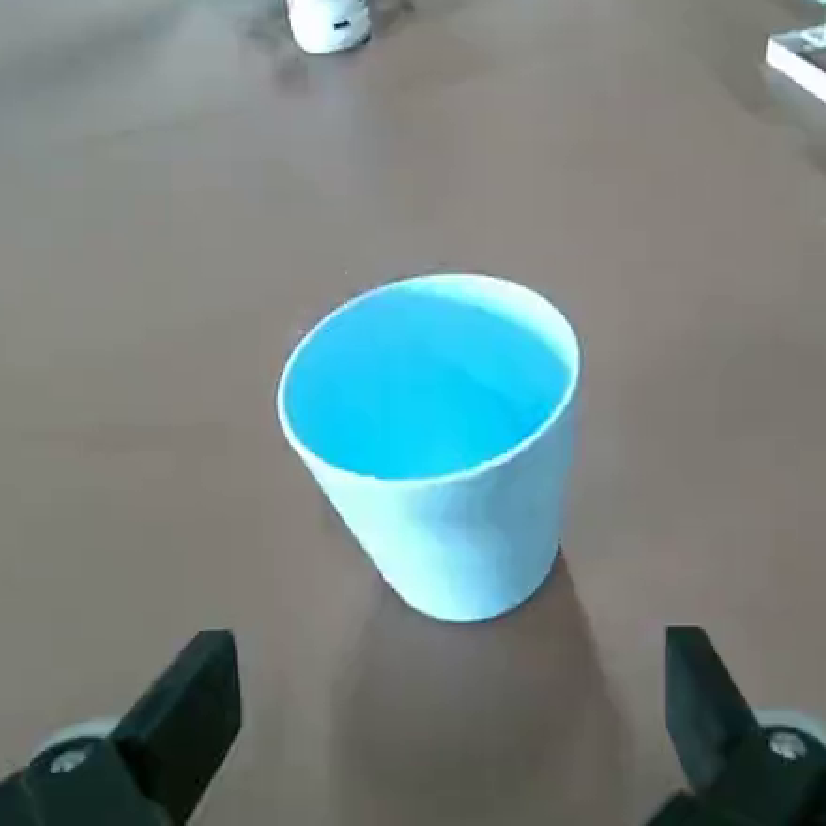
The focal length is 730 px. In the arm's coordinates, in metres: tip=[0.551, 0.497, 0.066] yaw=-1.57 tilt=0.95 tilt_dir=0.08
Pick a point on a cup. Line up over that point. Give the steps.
Cup: at (427, 398)
Spot straight below the gripper: (492, 744)
Error right in the picture ~ -0.015 m
Error up in the picture ~ 0.087 m
Picture right, in the arm's axes = (cos(yaw), sin(yaw)) = (cos(-1.57), sin(-1.57)) = (0.001, -1.000)
Picture up, in the arm's axes = (-sin(yaw), cos(yaw)) = (1.000, 0.001)
Move = error right * picture right + error up * picture up = -0.015 * (0.001, -1.000) + 0.087 * (1.000, 0.001) = (0.087, 0.015) m
Target = tip + move = (0.551, 0.497) + (0.087, 0.015) = (0.638, 0.512) m
Distance to move = sqrt(0.087**2 + 0.015**2) = 0.088 m
Lined up before the move (within 0.02 m)? 0.088 >= 0.02, so no
